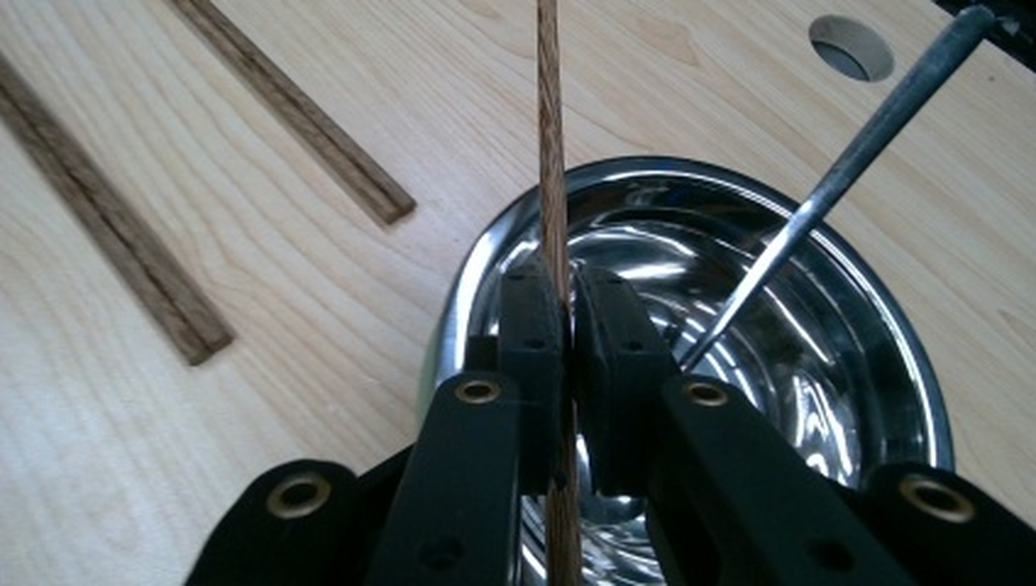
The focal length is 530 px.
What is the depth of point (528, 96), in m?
0.234
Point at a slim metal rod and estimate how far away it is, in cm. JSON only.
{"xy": [961, 35], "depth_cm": 14.5}
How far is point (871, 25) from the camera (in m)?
0.301
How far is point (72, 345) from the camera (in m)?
0.162
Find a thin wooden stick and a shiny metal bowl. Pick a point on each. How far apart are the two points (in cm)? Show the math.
Thin wooden stick: pixel (182, 311), depth ~ 16.6 cm
Shiny metal bowl: pixel (675, 218), depth ~ 16.9 cm
Gap in the image plane ~ 15.9 cm
Depth gap = 16.9 - 16.6 = 0.3 cm
Total distance = sqrt(gap in the image plane**2 + depth gap**2) = sqrt(15.9**2 + 0.3**2) = 15.9 cm
